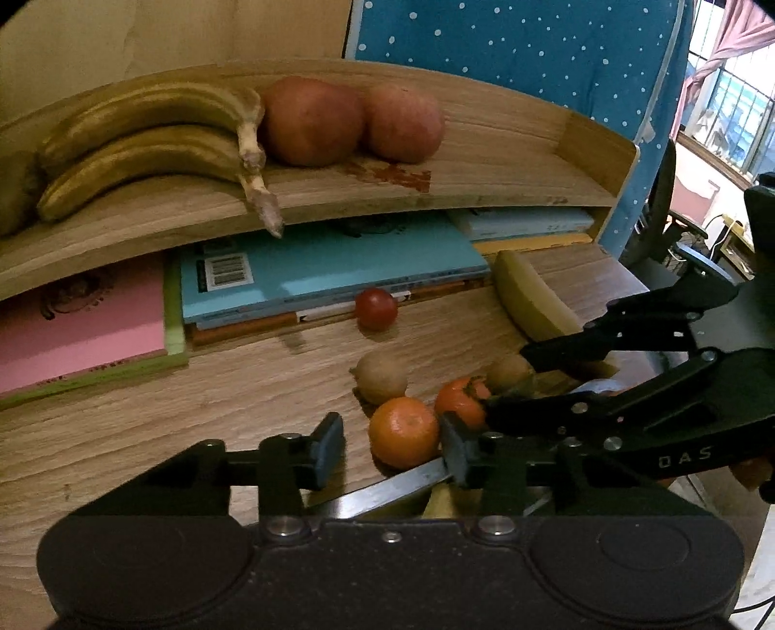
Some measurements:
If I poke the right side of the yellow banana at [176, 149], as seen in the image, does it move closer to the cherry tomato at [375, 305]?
No.
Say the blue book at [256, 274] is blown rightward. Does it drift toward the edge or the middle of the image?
The middle.
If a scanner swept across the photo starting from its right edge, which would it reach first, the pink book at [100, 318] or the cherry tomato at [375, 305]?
The cherry tomato.
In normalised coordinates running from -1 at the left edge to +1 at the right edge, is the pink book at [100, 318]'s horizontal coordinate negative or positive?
Negative.
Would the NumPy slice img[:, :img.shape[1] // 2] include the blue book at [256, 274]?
Yes.
